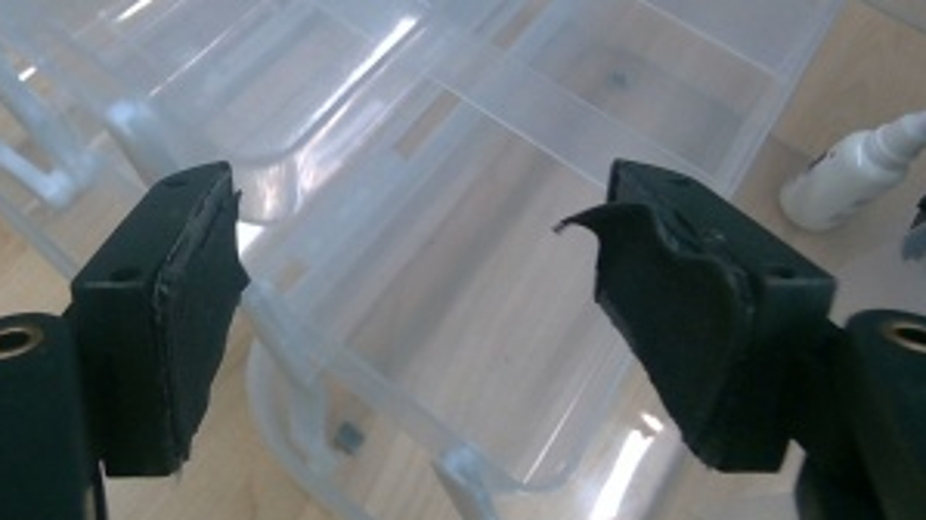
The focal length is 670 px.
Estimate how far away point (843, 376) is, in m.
0.068
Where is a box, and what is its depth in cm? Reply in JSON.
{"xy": [490, 82], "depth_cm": 37.4}
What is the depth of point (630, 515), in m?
0.279
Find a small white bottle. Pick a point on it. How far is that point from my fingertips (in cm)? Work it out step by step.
Where the fingertips would meet: at (431, 232), depth: about 11.2 cm
Small white bottle: at (859, 165), depth: about 30.5 cm
Ahead = object depth - fingertip depth = 30.5 - 11.2 = 19.3 cm
Right of the fingertips: about 21.3 cm
Down from the fingertips: about -2.7 cm
Straight-line distance = sqrt(ahead^2 + right^2 + down^2) = sqrt(19.3^2 + 21.3^2 + (-2.7)^2) = 28.9 cm
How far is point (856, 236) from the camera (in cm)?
35.2
